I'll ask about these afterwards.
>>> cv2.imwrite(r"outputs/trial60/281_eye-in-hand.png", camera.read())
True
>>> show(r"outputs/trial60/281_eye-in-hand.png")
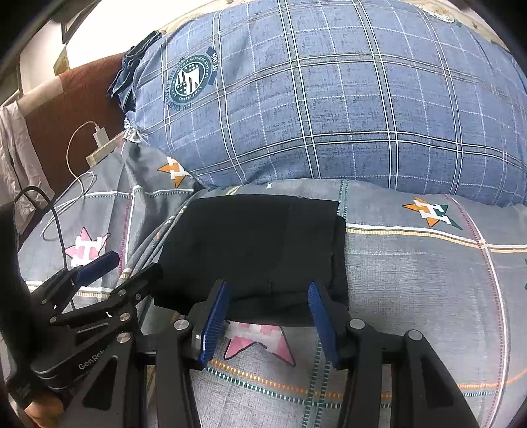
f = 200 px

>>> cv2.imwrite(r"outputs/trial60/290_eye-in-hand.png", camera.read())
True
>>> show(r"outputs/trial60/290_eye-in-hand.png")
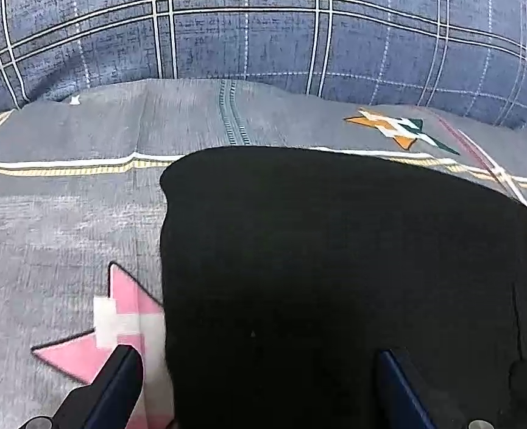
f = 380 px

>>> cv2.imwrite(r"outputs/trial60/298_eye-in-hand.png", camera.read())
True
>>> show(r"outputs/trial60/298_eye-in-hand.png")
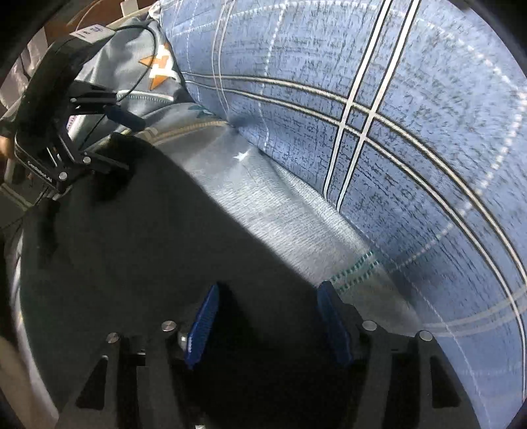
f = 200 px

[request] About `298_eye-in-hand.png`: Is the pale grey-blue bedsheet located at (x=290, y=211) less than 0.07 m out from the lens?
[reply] nope
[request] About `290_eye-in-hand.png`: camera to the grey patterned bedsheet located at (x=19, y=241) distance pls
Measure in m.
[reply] About 0.177 m.
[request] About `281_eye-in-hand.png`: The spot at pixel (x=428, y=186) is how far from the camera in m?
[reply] Around 0.304 m.
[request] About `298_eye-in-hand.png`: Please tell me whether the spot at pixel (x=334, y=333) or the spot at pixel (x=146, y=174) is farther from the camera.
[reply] Probably the spot at pixel (x=146, y=174).
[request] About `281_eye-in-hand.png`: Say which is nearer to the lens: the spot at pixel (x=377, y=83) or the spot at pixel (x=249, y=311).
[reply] That's the spot at pixel (x=249, y=311).
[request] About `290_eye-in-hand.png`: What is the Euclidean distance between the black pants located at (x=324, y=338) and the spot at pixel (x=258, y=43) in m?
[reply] Estimated: 0.319 m.
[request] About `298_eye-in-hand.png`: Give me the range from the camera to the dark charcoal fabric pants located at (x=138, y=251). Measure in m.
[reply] Estimated at 0.135 m.
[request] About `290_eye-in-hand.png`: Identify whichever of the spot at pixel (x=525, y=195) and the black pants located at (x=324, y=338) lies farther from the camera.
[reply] Probably the spot at pixel (x=525, y=195).
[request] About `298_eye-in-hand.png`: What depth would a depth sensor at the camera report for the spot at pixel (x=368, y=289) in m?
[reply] I'd estimate 0.134 m.
